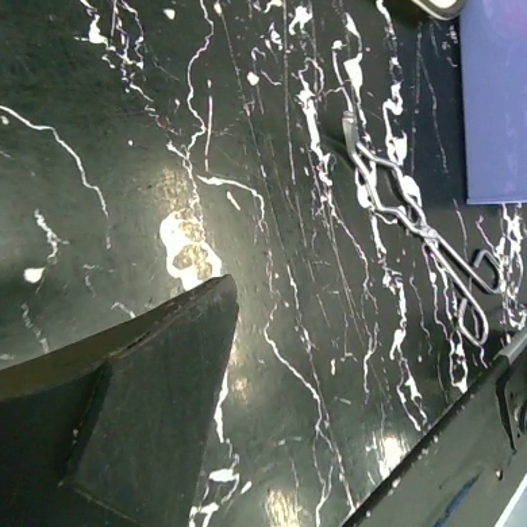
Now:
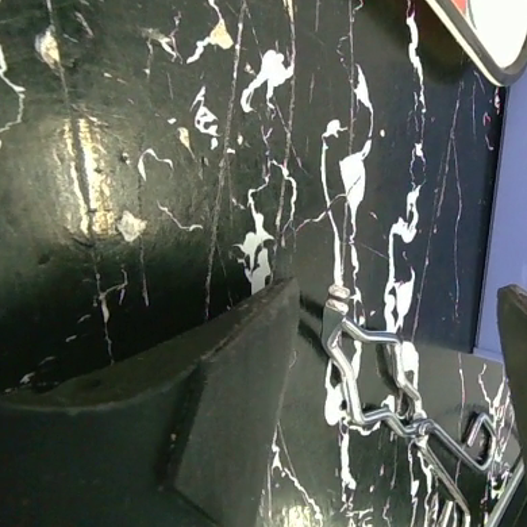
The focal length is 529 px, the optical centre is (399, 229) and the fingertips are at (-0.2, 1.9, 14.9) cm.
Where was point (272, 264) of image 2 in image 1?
[315, 108]
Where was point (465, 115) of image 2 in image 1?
[427, 42]
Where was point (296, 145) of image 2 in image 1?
[319, 51]
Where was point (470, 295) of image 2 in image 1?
[458, 163]
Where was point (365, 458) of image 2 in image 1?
[391, 239]
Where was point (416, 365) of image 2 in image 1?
[418, 194]
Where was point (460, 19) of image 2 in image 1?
out of view
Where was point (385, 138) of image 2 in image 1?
[370, 52]
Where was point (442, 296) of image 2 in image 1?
[431, 155]
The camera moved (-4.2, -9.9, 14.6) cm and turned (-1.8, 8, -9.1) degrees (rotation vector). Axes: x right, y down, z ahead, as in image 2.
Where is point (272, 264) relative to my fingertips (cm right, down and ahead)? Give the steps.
In image 1: (315, 108)
Lens distortion: small
Corrected for the turn = (315, 108) rotated by (1.8, -8, 9.1) degrees = (259, 68)
Shift in y = 68 − 264 = -196 px
Pixels from centre = 68 − 229 = -161 px
Depth = (focal length × move down − pixels from centre × move ahead) / shift = (529 × (-9.9) − (-161) × 14.6) / (-196) = (-5237.1 − (-2350.6)) / (-196) = -2886.5 / (-196) = 14.7 cm
Right of the camera = (x − centre x) × depth / focal length = (272 − 399) × 14.7 / 529 = -3.5 cm
Down from the camera = (y − centre y) × depth / focal length = (264 − 229) × 14.7 / 529 = 1.0 cm
From the fingertips = (right, down, depth) − fingertips = (-3.5, 1.0, 14.7) − (-0.2, 1.9, 14.9) = (-3.3, -0.9, -0.2) cm
Between the fingers? maybe
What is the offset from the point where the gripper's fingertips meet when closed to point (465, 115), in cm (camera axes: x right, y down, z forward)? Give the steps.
In image 1: (427, 42)
Lens distortion: small
Corrected for the turn = (427, 42) rotated by (1.8, -8, 9.1) degrees = (384, 24)
Shift in y = 24 − 115 = -91 px
Pixels from centre = 24 − 229 = -205 px
Depth = (focal length × move down − pixels from centre × move ahead) / shift = (529 × (-9.9) − (-205) × 14.6) / (-91) = (-5237.1 − (-2993)) / (-91) = -2244.1 / (-91) = 24.7 cm
Right of the camera = (x − centre x) × depth / focal length = (465 − 399) × 24.7 / 529 = 3.1 cm
Down from the camera = (y − centre y) × depth / focal length = (115 − 229) × 24.7 / 529 = -5.3 cm
From the fingertips = (right, down, depth) − fingertips = (3.1, -5.3, 24.7) − (-0.2, 1.9, 14.9) = (3.3, -7.2, 9.8) cm
Between the fingers? no
